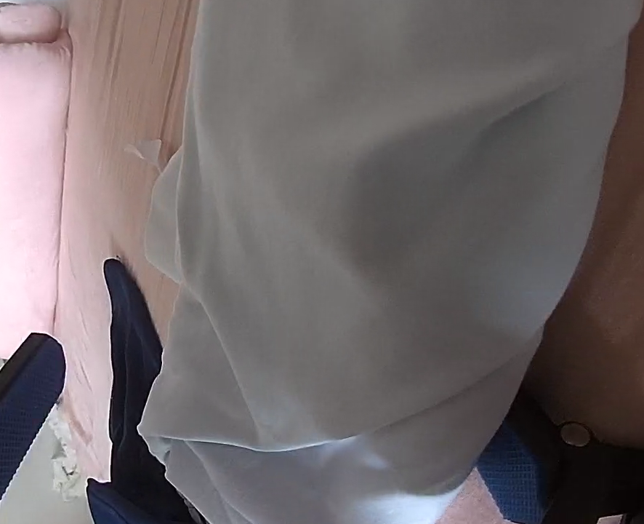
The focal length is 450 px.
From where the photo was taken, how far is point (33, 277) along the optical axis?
2.773 feet

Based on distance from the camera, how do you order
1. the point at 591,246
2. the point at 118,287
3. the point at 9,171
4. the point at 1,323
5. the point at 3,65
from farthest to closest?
the point at 1,323, the point at 9,171, the point at 3,65, the point at 118,287, the point at 591,246

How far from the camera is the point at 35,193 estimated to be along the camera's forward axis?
0.748 meters

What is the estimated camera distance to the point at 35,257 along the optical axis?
2.698 ft

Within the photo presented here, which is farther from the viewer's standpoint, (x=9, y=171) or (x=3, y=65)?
(x=9, y=171)

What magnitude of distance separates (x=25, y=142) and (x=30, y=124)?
3.7 cm

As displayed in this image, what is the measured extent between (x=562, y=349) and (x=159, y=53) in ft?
1.077

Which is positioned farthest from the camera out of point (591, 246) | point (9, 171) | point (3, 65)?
point (9, 171)

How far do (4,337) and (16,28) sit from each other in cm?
71.1

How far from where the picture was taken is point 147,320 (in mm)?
344

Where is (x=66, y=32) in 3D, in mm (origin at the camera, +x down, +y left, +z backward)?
(-502, 555, -783)

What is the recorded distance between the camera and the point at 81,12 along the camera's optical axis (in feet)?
2.073

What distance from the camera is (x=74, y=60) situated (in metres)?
0.673

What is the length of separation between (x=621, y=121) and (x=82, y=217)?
0.681 meters

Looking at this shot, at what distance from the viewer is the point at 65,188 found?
30.74 inches

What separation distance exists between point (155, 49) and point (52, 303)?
0.856 meters

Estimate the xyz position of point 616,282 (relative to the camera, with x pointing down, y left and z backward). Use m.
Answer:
(0.007, -0.066, -0.085)

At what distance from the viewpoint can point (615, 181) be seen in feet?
0.271

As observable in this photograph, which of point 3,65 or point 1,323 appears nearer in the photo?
point 3,65

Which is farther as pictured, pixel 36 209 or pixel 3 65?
pixel 36 209

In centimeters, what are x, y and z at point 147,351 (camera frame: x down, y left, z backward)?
(7.2, 13.3, -32.8)

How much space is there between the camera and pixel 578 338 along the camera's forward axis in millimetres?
93
